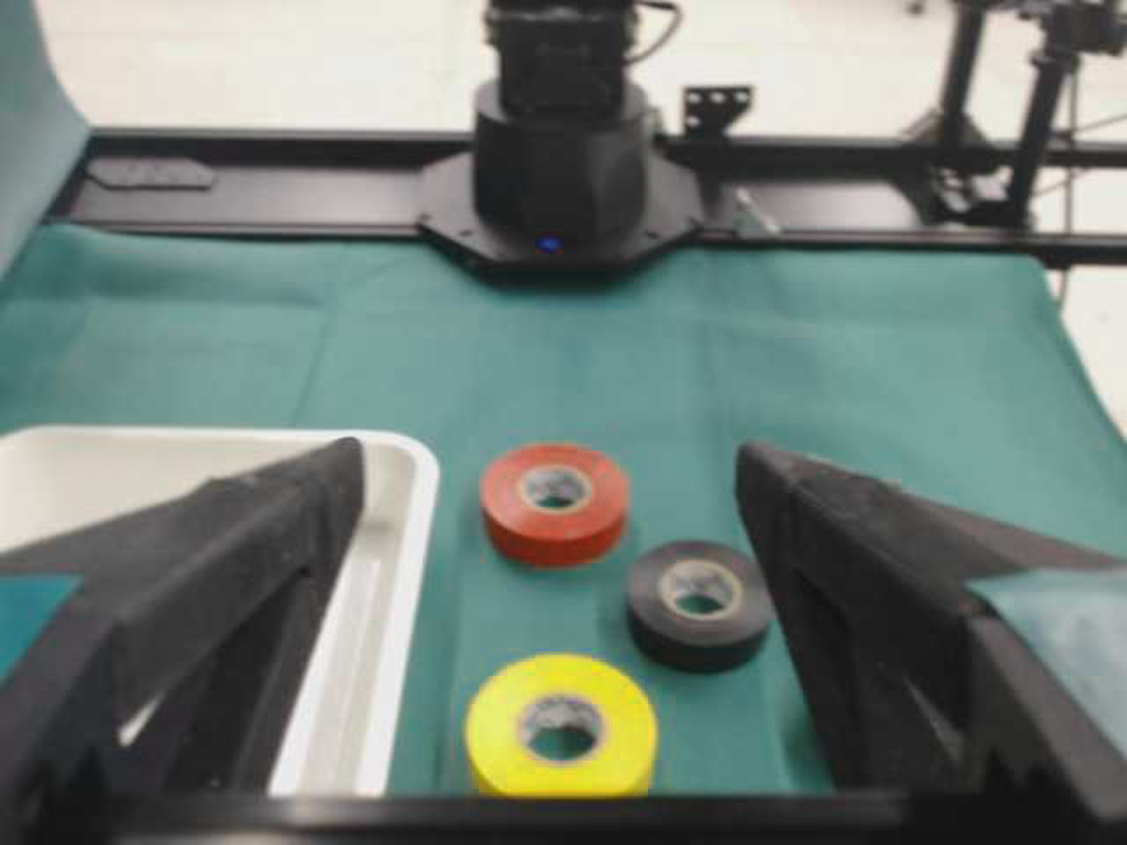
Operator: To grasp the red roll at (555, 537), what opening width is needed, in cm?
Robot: 7.3 centimetres
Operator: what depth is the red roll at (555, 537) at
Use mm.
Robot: 539 millimetres
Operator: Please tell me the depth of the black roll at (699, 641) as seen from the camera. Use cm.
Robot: 48.3 centimetres
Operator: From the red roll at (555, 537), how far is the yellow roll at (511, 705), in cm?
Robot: 10.5 centimetres
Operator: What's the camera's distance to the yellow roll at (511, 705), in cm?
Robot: 45.4 centimetres
